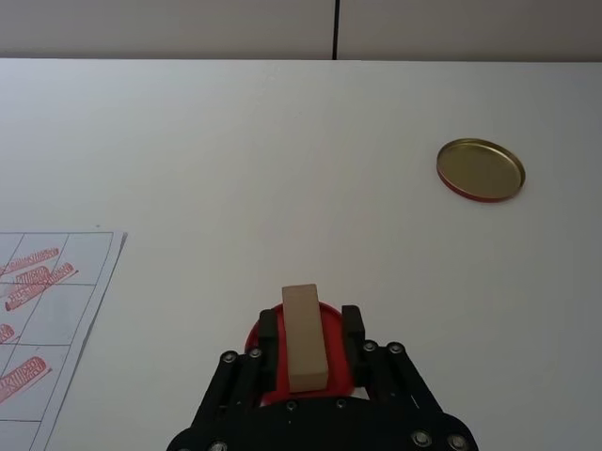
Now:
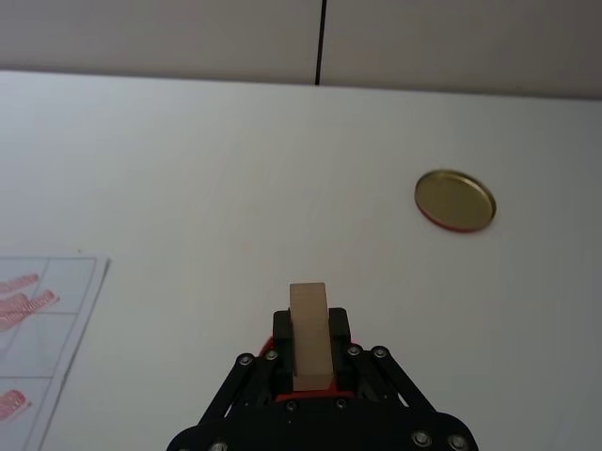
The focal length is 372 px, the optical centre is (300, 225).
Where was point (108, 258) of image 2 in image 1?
[125, 232]
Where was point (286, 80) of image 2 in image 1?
[303, 56]
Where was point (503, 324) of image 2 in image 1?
[534, 296]
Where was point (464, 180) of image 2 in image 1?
[490, 149]
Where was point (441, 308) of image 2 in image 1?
[466, 280]
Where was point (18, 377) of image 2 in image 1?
[39, 344]
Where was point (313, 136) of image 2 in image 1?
[330, 110]
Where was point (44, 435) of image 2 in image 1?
[63, 400]
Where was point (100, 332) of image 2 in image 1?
[116, 303]
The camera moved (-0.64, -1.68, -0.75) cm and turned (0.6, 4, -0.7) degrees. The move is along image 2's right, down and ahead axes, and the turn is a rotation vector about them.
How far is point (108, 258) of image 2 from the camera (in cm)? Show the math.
In image 1: (125, 232)
Lens distortion: small
With the camera's turn undone = (125, 232) rotated by (-0.6, -4, 0.7) degrees = (92, 234)
Disparity in y = 234 - 258 = -24 px
Pixels from centre = 234 - 225 = 9 px
Depth = (focal length * move down - pixels from centre * move ahead) / disparity = (372 * (-1.68) - 9 * (-0.75)) / (-24) = (-624.96 - (-6.75)) / (-24) = -618.21 / (-24) = 25.8 cm
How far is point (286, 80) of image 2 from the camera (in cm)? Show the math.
In image 1: (303, 56)
Lens distortion: small
With the camera's turn undone = (303, 56) rotated by (-0.6, -4, 0.7) degrees = (279, 60)
Disparity in y = 60 - 80 = -20 px
Pixels from centre = 60 - 225 = -165 px
Depth = (focal length * move down - pixels from centre * move ahead) / disparity = (372 * (-1.68) - (-165) * (-0.75)) / (-20) = (-624.96 - 123.75) / (-20) = -748.71 / (-20) = 37.4 cm
